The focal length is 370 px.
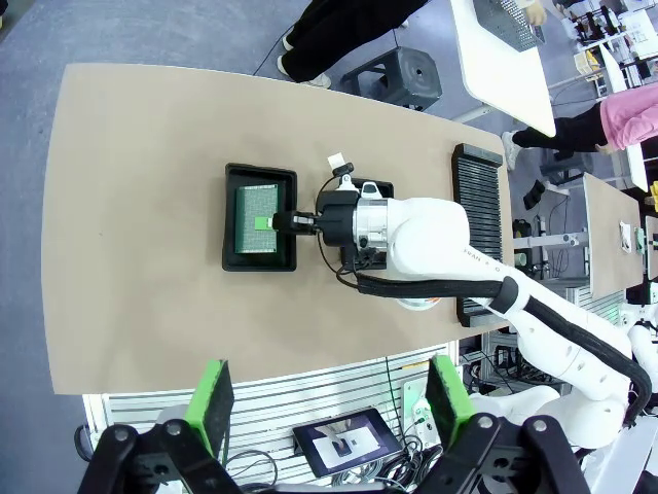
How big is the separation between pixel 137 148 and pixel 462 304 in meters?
0.82

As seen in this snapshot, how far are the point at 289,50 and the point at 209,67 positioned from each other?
0.37 meters

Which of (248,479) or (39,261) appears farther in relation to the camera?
(39,261)

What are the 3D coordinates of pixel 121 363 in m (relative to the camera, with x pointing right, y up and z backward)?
(-0.354, -0.191, -0.547)

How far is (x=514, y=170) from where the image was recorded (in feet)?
8.85

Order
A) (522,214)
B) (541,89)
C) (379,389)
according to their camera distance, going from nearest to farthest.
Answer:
(379,389) → (541,89) → (522,214)

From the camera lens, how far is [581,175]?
112.33 inches

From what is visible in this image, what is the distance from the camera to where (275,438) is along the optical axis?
2.663 ft

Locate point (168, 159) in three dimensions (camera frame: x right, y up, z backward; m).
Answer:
(-0.285, 0.165, -0.602)

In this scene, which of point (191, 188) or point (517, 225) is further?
point (517, 225)

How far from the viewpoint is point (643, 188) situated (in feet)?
6.92

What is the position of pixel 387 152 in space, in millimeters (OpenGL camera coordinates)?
(135, 230, -835)

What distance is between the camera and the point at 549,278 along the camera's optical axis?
2.76 m

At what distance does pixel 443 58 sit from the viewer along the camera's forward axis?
7.428 ft

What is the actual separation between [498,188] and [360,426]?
768 mm

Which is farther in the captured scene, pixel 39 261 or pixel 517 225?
pixel 517 225

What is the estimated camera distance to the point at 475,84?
104.0 cm

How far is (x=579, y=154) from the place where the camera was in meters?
2.49

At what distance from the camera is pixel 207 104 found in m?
0.64

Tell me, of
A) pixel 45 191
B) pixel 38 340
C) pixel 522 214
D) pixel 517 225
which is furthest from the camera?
pixel 522 214

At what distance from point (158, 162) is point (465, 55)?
38.76 inches

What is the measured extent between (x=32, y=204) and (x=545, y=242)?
2327mm

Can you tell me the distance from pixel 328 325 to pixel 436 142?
0.55m
